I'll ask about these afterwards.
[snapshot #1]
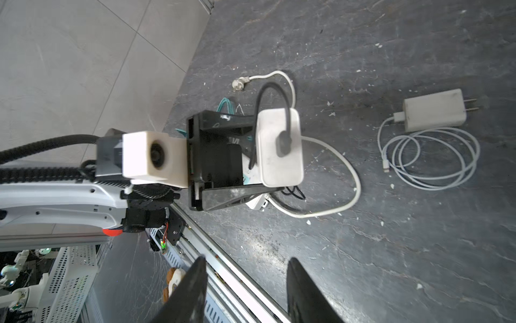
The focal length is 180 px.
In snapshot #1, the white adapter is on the right.
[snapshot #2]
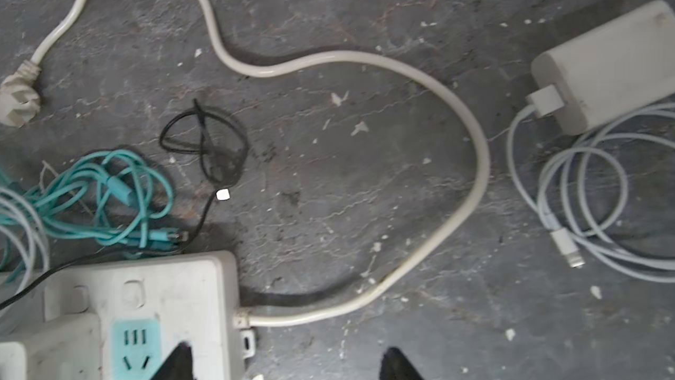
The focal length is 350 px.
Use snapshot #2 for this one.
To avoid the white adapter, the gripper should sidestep left.
